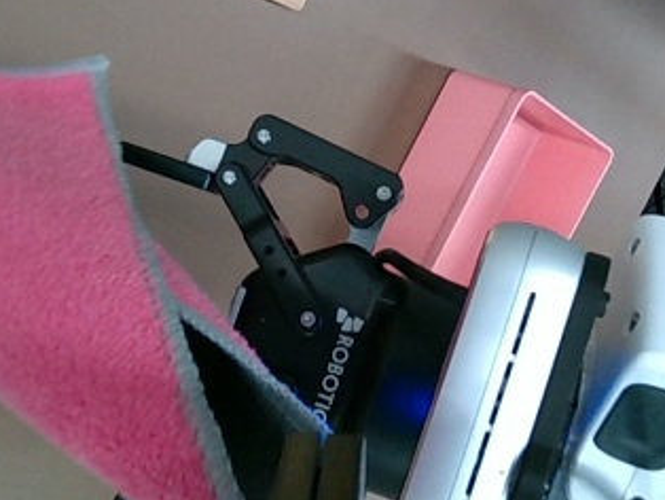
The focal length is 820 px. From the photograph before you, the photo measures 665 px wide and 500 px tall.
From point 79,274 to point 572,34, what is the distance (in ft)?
2.98

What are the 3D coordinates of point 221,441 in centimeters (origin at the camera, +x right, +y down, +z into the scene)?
(-2.4, 4.2, 18.6)

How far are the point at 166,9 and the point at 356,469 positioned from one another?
1.739ft

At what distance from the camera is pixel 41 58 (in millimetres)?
569

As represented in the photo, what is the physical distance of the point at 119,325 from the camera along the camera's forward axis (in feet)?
0.67

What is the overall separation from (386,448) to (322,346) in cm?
4.3

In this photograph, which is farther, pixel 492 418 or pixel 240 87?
pixel 240 87

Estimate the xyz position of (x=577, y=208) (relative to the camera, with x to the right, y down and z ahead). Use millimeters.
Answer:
(318, -54, 1051)

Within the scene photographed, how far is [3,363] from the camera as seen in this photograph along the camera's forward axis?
0.21 m

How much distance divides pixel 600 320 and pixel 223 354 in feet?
0.51

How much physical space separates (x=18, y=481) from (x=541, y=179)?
699 millimetres

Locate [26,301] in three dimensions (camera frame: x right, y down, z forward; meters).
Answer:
(-0.079, 0.013, 0.218)

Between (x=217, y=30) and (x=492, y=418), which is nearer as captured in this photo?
(x=492, y=418)

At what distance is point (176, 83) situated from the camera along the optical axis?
0.65 meters

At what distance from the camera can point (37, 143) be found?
9.61 inches

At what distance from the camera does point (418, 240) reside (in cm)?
88.9

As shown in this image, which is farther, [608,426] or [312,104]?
[312,104]

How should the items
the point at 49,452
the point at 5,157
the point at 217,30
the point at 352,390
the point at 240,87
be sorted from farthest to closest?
1. the point at 49,452
2. the point at 240,87
3. the point at 217,30
4. the point at 352,390
5. the point at 5,157

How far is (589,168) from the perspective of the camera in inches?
40.83

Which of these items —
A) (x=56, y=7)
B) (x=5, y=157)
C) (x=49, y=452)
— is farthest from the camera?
(x=49, y=452)

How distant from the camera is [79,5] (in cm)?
56.9

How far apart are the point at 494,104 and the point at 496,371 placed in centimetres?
61.1

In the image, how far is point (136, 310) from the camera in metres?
0.21
